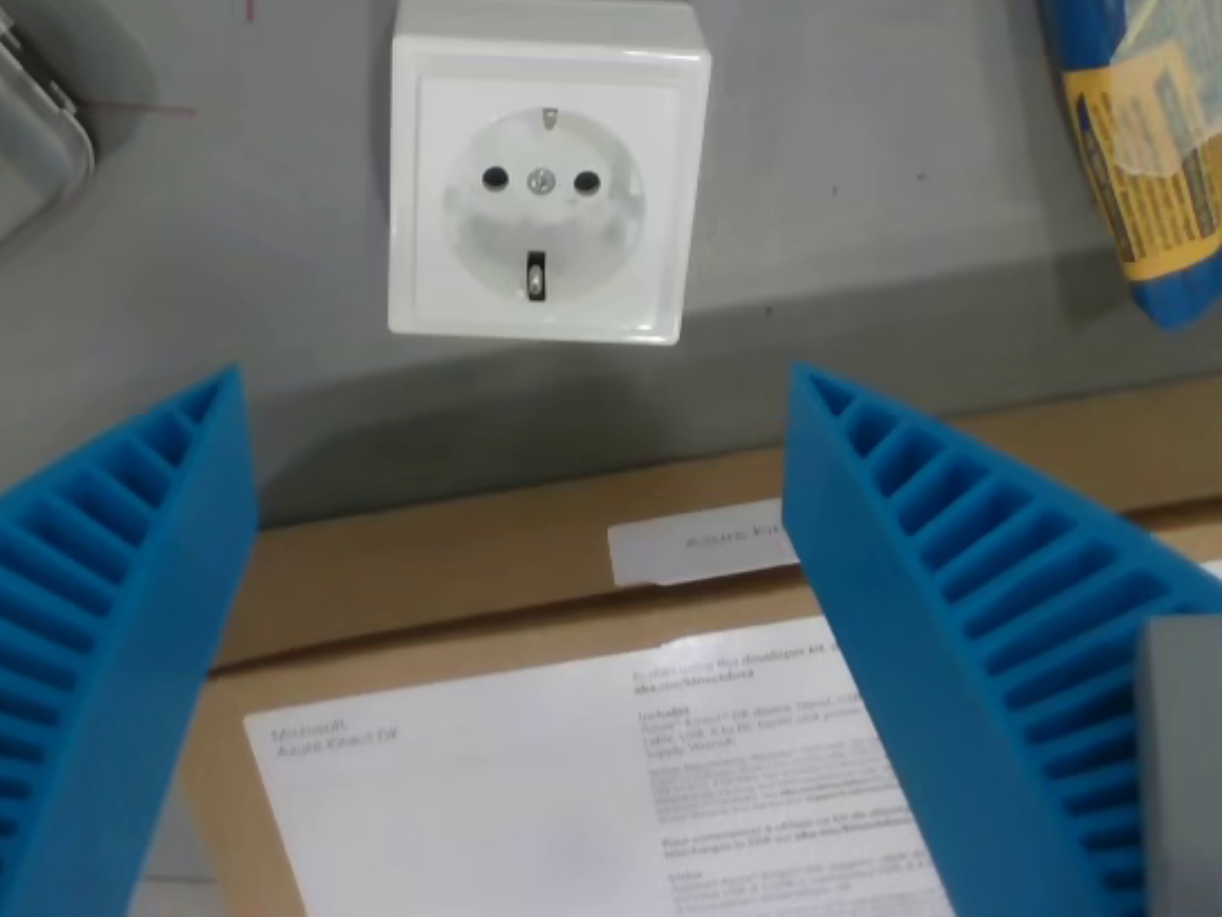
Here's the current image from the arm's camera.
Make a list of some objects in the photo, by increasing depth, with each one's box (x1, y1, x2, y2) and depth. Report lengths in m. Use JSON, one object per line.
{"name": "brown cardboard box", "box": [182, 504, 1222, 917], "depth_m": 0.315}
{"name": "brown cardboard box", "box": [217, 377, 1222, 666], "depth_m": 0.319}

